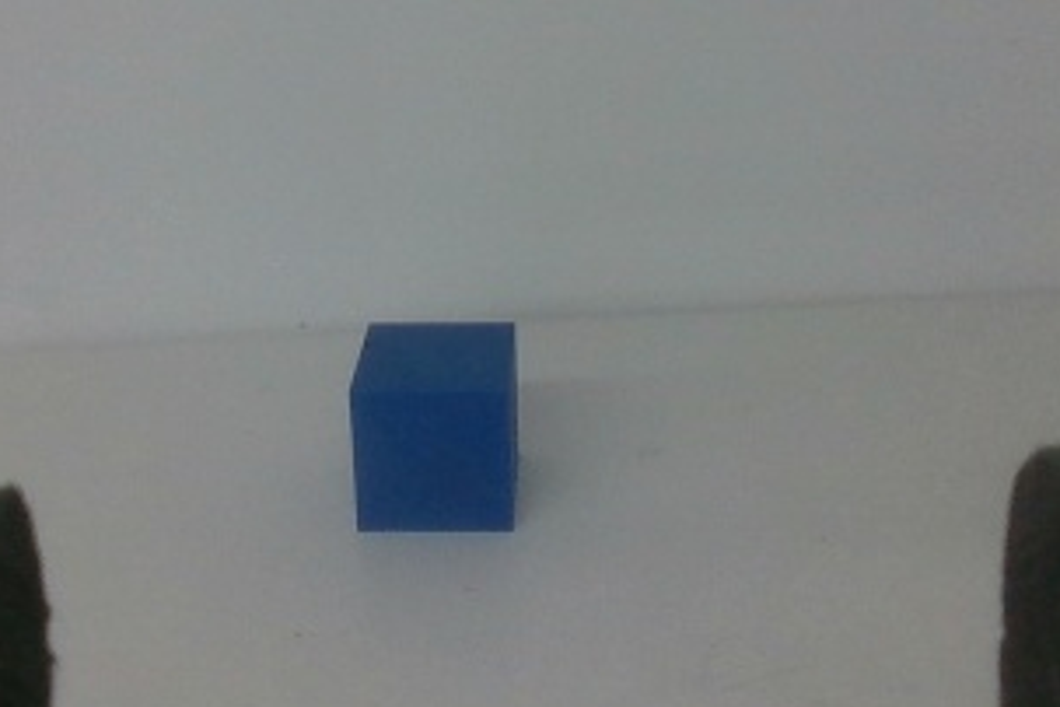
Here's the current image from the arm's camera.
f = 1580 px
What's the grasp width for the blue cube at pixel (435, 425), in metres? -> 0.052 m
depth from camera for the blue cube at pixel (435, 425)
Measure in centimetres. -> 50.1 cm
